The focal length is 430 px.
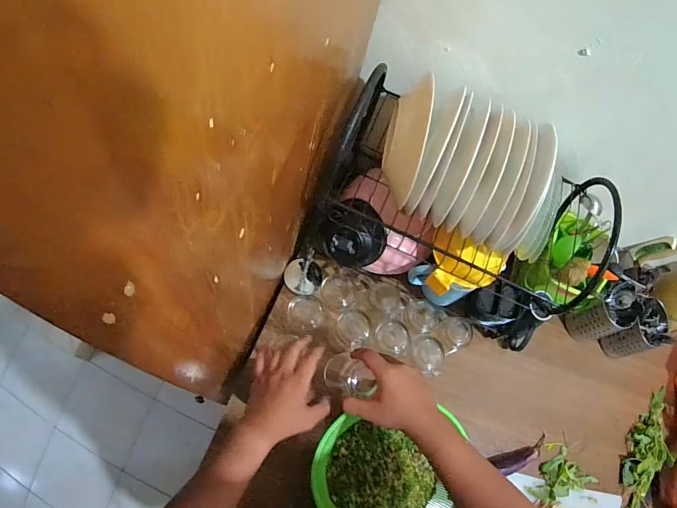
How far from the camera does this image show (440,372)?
2.523 ft

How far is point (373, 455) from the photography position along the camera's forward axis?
675mm

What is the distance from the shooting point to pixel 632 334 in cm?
76.1

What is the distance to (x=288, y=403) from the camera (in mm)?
543

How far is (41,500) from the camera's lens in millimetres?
1060

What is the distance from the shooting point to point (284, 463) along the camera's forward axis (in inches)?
36.96
